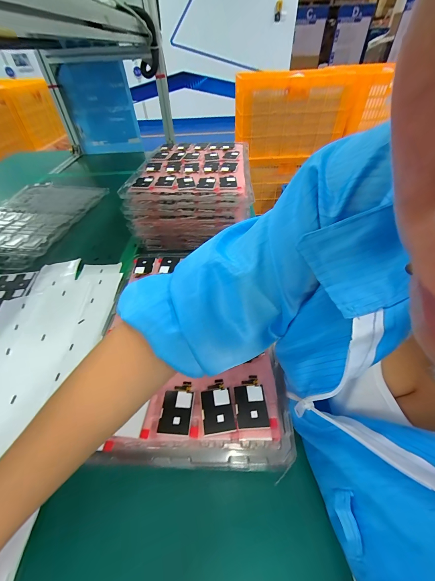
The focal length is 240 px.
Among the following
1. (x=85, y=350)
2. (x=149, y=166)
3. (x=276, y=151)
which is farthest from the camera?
(x=276, y=151)

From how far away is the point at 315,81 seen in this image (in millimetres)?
1135

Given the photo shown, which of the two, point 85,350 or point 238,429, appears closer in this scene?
point 238,429

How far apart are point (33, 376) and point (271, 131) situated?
56.64 inches

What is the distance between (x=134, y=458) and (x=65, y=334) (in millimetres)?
230

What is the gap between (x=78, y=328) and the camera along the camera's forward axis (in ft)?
1.299

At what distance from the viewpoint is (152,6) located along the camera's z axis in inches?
27.23

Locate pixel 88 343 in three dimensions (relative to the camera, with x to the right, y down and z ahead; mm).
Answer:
(-201, 82, 376)

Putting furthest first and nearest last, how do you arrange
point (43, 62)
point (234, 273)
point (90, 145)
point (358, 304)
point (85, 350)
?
point (90, 145) → point (43, 62) → point (85, 350) → point (234, 273) → point (358, 304)

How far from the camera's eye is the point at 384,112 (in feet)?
3.888

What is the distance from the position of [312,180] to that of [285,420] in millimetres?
249

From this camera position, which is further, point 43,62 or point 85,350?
point 43,62

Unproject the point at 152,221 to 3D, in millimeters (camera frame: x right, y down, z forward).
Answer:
(-135, -143, 505)

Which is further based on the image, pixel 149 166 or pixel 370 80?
pixel 370 80

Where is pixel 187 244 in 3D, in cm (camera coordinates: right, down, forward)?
(-6.7, -10.3, 53.8)

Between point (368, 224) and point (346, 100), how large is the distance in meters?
1.442

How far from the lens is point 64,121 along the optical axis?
3.177ft

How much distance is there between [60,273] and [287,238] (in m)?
0.482

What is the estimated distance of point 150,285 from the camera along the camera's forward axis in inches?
8.65

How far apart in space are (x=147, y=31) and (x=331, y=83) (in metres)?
0.885

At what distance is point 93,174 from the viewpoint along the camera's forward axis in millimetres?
869

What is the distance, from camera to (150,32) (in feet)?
2.451

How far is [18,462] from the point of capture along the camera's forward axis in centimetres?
17.7
